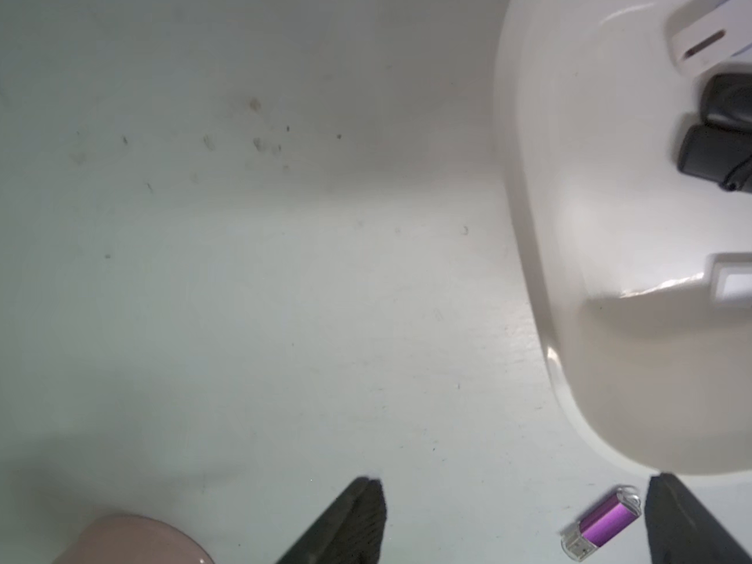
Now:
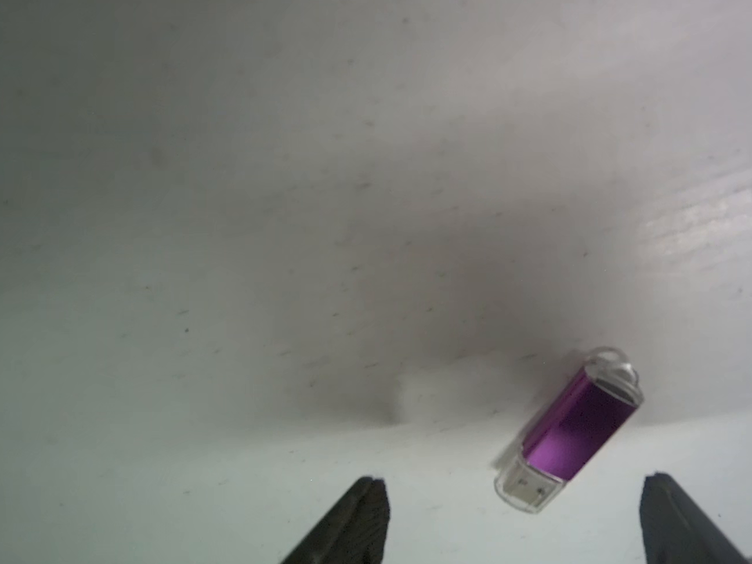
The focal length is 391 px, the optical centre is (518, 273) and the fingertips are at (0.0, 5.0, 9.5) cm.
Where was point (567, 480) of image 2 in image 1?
[599, 546]
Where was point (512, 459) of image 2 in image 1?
[572, 531]
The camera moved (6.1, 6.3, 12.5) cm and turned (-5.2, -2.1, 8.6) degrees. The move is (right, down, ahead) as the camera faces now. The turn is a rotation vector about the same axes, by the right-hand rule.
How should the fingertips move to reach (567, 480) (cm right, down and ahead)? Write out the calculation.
Same point in image 1: (599, 546)
Lens distortion: small
Corrected for the turn = (599, 546) rotated by (5.2, 2.1, -8.6) degrees = (645, 484)
Disparity in x = 645 - 567 = 78 px
Pixels from centre = 645 - 518 = 127 px
Depth = (focal length * move right - pixels from centre * move ahead) / disparity = (391 * 6.1 - 127 * 12.5) / 78 = (2385.1 - 1587.5) / 78 = 797.6 / 78 = 10.2 cm
Right of the camera ≈ 1.3 cm
Down from the camera ≈ 5.1 cm
Offset = (right, down, depth) - fingertips = (1.3, 5.1, 10.2) - (0.0, 5.0, 9.5) = (1.3, 0.1, 0.7) cm
Between the fingers? maybe
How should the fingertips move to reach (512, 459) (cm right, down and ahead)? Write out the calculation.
Same point in image 1: (572, 531)
Lens distortion: small
Corrected for the turn = (572, 531) rotated by (5.2, 2.1, -8.6) degrees = (617, 473)
Disparity in x = 617 - 512 = 105 px
Pixels from centre = 617 - 518 = 99 px
Depth = (focal length * move right - pixels from centre * move ahead) / disparity = (391 * 6.1 - 99 * 12.5) / 105 = (2385.1 - 1237.5) / 105 = 1147.6 / 105 = 10.9 cm
Right of the camera ≈ -0.2 cm
Down from the camera ≈ 4.9 cm
Offset = (right, down, depth) - fingertips = (-0.2, 4.9, 10.9) - (0.0, 5.0, 9.5) = (-0.2, -0.1, 1.4) cm
Between the fingers? maybe
